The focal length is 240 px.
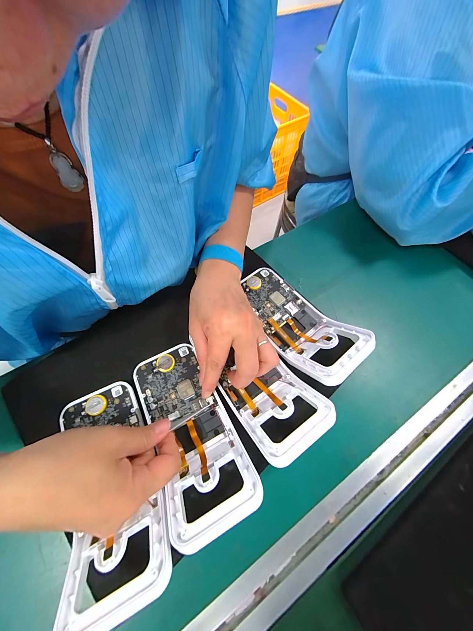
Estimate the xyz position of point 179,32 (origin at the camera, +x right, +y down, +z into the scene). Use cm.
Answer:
(-3.6, -17.9, 15.0)

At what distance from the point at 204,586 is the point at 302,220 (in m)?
0.677

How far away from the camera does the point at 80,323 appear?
274mm

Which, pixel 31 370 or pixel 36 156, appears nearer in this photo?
pixel 36 156

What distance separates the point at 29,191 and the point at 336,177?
22.73 inches

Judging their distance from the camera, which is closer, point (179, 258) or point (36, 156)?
point (36, 156)

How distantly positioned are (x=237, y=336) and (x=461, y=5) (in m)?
0.396

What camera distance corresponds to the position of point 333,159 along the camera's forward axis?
0.453 meters

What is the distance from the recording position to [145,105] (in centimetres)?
16.8

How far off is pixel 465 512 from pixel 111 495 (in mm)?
323

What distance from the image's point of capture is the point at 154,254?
23.0cm

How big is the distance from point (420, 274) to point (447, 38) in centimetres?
26.4

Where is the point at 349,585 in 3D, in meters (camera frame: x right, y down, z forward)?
(0.100, 0.240, 0.210)

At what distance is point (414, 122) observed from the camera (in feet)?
0.927

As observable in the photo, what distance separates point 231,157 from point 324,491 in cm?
34.7

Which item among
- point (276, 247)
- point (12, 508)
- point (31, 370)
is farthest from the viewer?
point (276, 247)

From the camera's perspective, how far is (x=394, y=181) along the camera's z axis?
0.318 meters

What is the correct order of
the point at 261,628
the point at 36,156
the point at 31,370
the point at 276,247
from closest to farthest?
the point at 36,156 → the point at 261,628 → the point at 31,370 → the point at 276,247

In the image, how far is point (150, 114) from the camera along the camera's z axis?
0.565 ft

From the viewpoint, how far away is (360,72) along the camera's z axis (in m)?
0.313

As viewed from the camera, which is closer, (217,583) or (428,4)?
(217,583)

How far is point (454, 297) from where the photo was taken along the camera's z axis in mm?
353

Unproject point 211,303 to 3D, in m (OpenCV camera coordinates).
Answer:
(-0.025, -0.011, 0.234)
